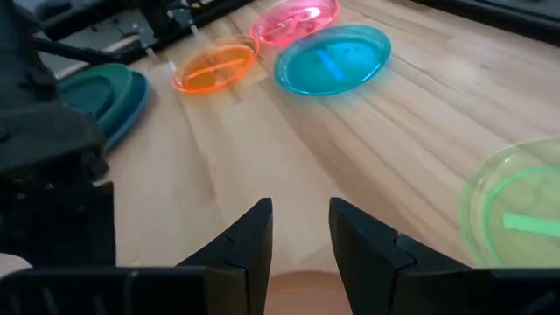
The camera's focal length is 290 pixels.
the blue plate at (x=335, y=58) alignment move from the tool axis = Right 69 mm and up 48 mm.
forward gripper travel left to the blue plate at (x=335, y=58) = 328 mm.
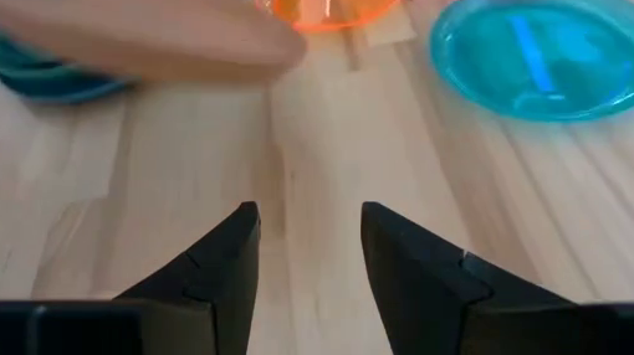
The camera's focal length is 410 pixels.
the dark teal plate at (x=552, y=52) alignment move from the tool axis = Right 201 mm and up 15 mm.
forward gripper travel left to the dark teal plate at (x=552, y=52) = 221 mm.
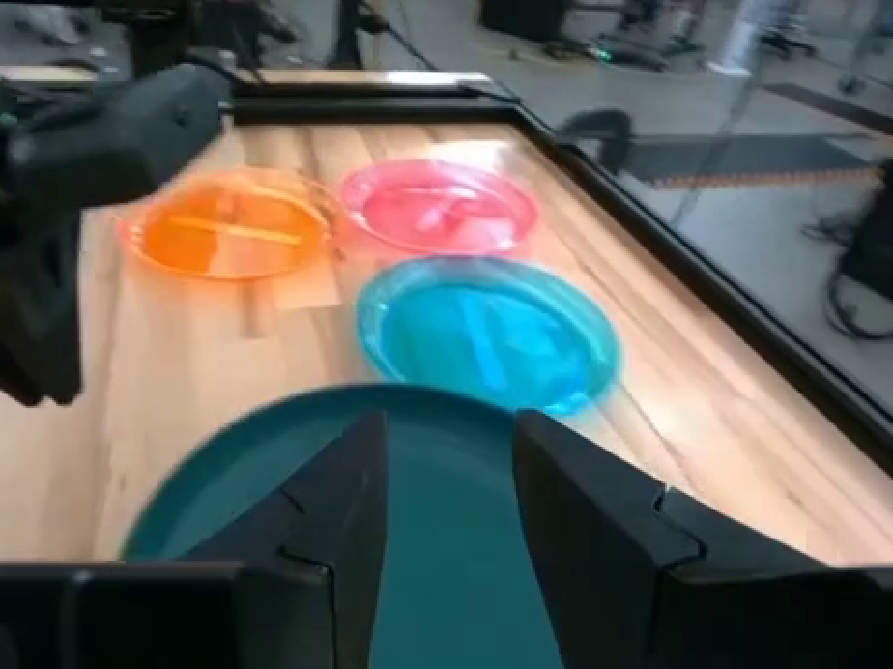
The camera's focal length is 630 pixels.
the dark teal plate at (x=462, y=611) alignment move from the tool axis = Right 13 mm and down 135 mm.
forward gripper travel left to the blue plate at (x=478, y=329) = 270 mm.
